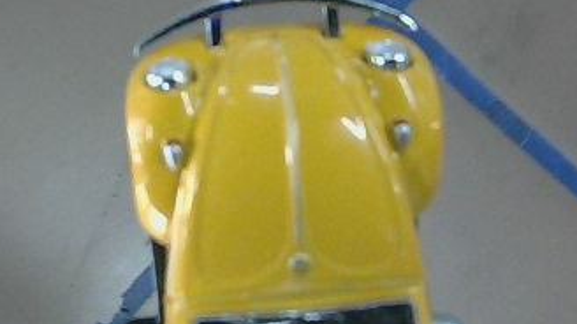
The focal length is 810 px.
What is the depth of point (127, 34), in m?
0.350
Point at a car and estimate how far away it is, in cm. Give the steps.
Pixel: (285, 141)
Edges: (153, 243), (417, 239)
Span in the image = sqrt((417 - 153)^2 + (243 - 239)^2) = 264 px
Actual span: about 4.0 cm
Distance = focal length * actual span / span in the image = 810 * 4.0 / 264 = 12.3 cm
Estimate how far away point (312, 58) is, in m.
0.124
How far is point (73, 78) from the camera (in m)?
0.353
